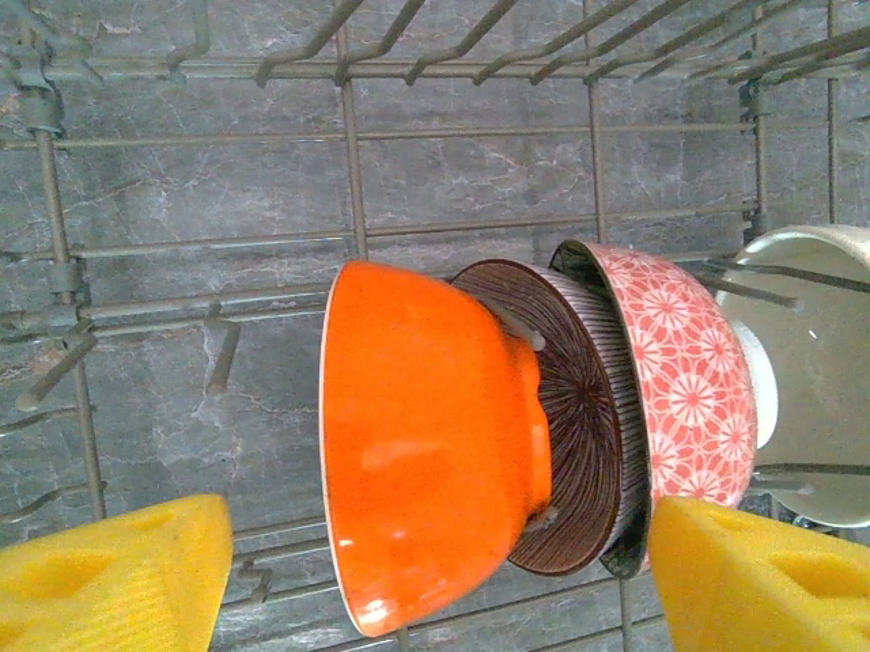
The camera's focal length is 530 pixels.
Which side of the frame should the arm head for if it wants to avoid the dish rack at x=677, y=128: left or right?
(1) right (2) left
2
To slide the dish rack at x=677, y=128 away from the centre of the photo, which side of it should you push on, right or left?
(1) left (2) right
1
